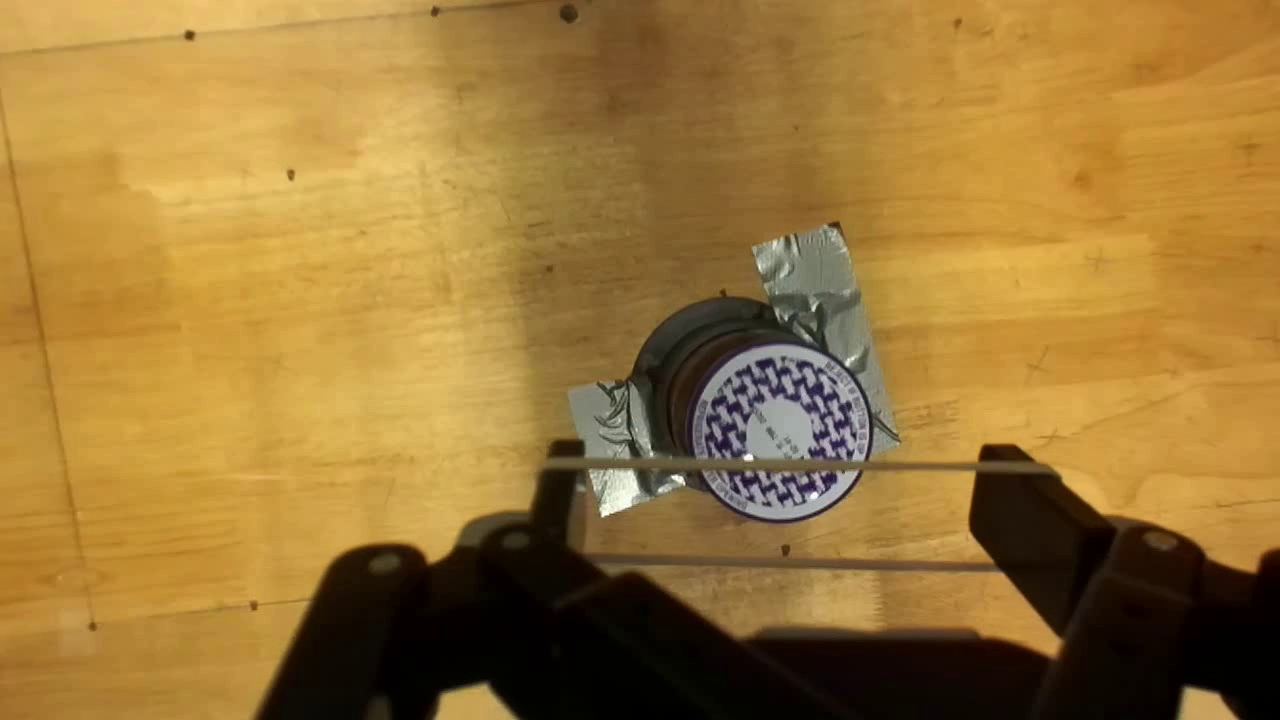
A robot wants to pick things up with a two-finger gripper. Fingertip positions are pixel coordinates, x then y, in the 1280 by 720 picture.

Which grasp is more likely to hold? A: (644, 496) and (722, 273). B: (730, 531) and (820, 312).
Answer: B

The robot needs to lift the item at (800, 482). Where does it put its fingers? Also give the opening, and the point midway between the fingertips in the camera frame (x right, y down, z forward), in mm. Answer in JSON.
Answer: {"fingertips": [[700, 512], [841, 330]], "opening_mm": 84, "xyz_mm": [47, 21, 269]}

